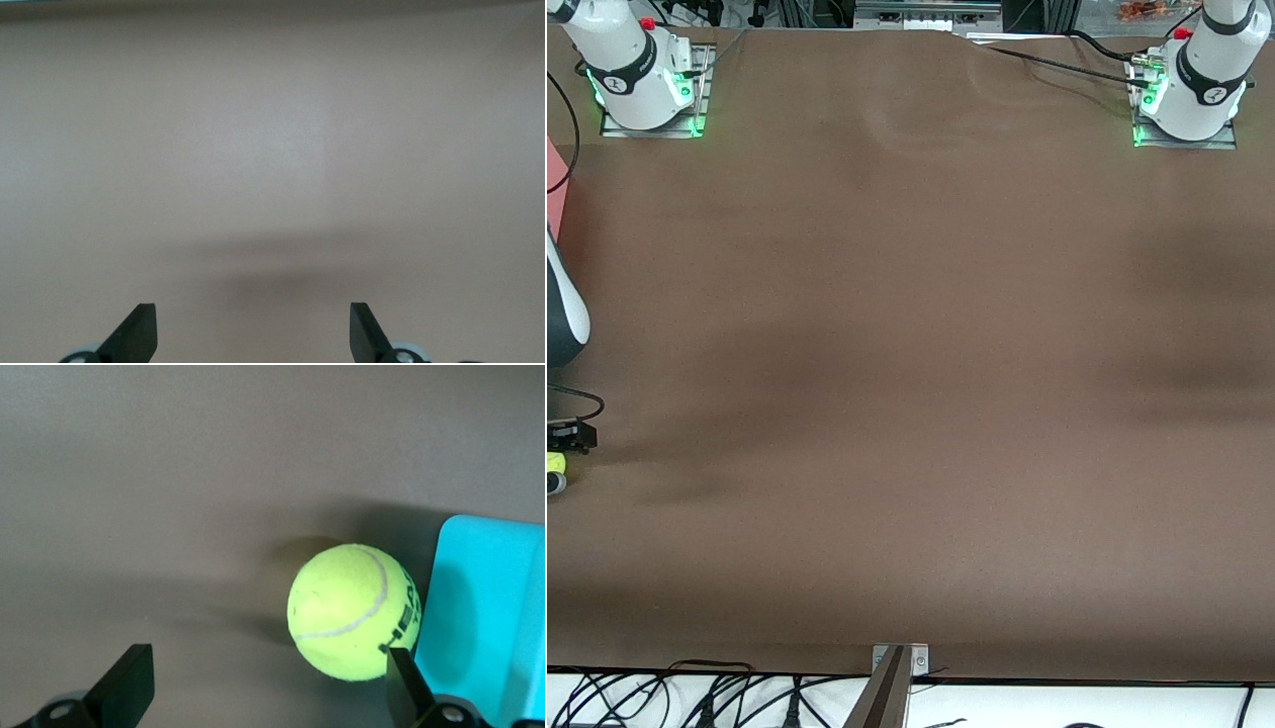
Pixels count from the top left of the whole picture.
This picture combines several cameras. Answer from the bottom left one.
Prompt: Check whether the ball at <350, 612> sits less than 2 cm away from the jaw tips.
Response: no

